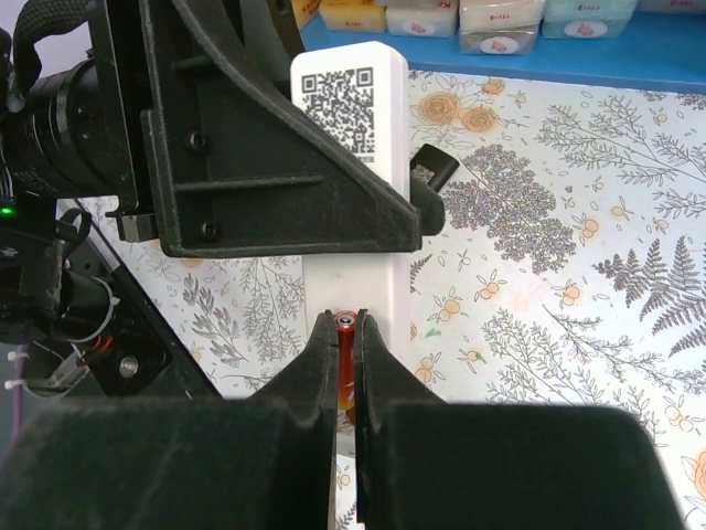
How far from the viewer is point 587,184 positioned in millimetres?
366

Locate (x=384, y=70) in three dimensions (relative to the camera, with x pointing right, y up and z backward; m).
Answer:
(0.009, 0.060, -0.131)

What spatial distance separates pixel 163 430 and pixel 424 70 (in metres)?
0.468

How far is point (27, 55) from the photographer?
16.7cm

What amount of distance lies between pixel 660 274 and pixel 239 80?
0.343 m

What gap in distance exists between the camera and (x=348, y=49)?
0.134 metres

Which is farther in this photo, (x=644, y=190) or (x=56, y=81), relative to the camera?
(x=644, y=190)

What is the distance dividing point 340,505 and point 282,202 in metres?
0.092

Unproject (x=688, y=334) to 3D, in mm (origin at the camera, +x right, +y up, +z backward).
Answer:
(246, -47, -314)

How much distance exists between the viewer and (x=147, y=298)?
0.437 meters

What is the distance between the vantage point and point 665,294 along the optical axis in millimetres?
326

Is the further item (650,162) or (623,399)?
(650,162)

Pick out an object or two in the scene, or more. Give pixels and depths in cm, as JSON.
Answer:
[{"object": "red battery", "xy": [348, 346], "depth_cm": 11.3}, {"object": "remote", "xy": [344, 123], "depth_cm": 13.8}]

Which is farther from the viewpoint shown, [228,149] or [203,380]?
[203,380]

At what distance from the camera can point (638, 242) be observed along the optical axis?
1.122 feet

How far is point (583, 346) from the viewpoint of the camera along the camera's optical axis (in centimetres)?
32.8

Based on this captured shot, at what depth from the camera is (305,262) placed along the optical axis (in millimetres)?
155

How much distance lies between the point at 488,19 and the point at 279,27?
28.2cm
